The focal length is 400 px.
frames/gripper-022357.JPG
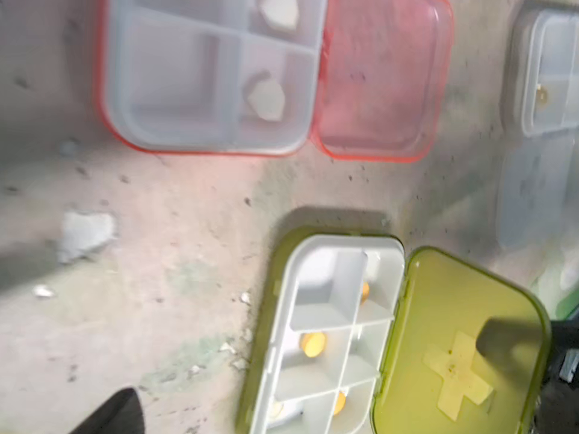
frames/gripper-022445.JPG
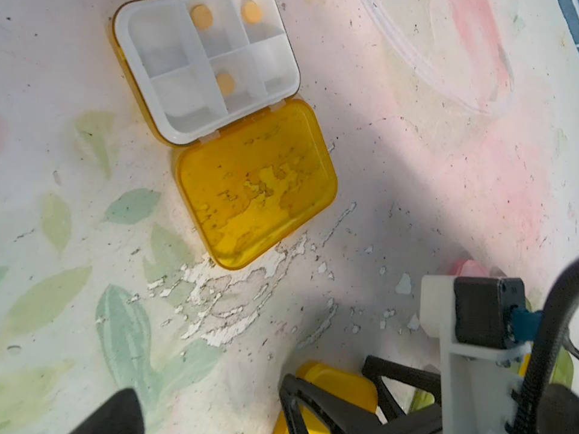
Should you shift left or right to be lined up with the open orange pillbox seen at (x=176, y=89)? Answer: left
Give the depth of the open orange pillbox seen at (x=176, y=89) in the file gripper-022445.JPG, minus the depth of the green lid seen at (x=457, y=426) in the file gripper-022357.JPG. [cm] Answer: 3.3 cm
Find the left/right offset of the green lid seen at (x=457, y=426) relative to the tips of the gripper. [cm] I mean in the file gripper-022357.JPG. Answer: 5.0 cm to the right
